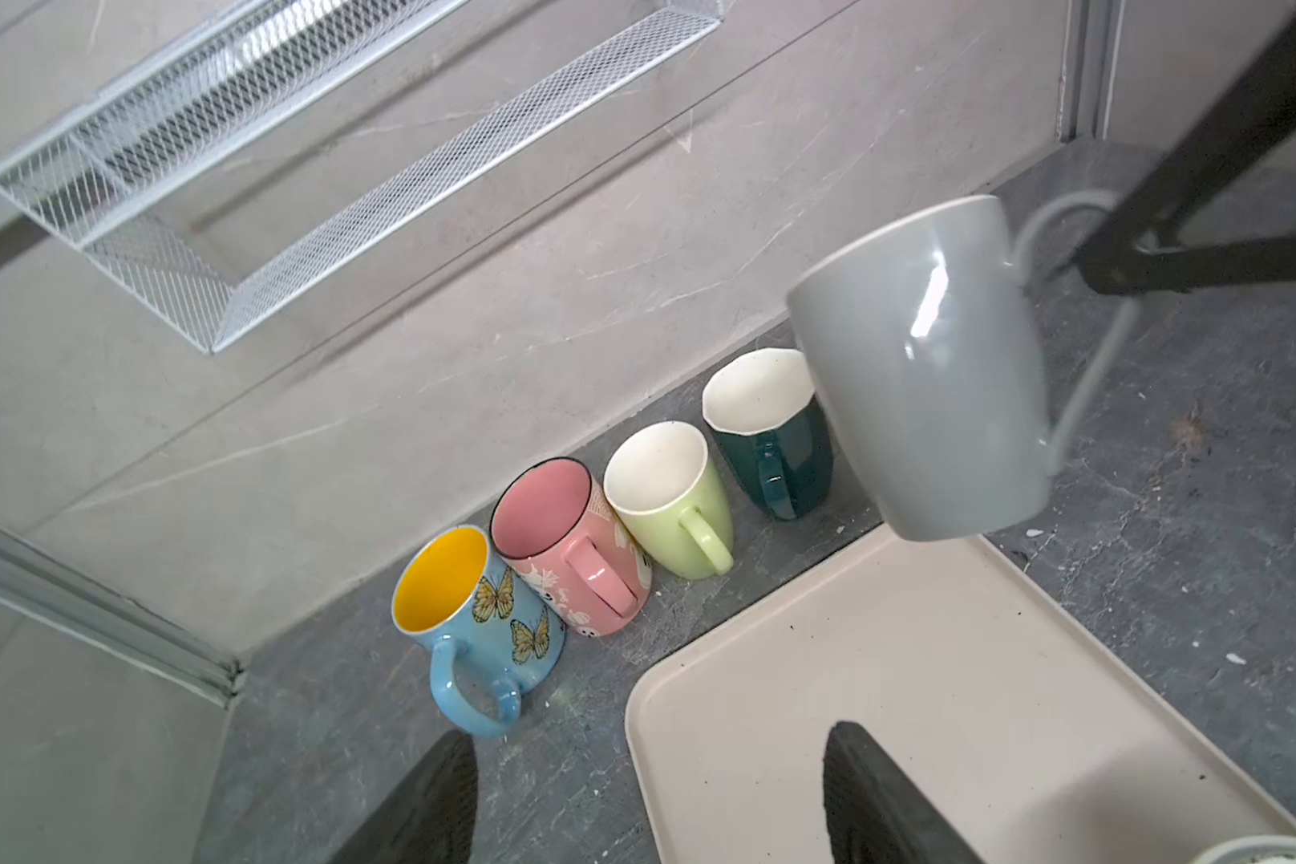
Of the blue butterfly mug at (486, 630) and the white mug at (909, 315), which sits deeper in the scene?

blue butterfly mug

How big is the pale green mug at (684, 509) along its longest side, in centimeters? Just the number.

11.7

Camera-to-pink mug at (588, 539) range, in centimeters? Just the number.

36.7

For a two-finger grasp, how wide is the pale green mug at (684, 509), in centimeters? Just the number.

7.4

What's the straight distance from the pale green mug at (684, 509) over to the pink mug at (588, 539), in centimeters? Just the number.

6.8

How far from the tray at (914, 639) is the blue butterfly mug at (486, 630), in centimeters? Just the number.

28.6

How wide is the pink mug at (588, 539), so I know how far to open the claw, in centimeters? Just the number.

7.7

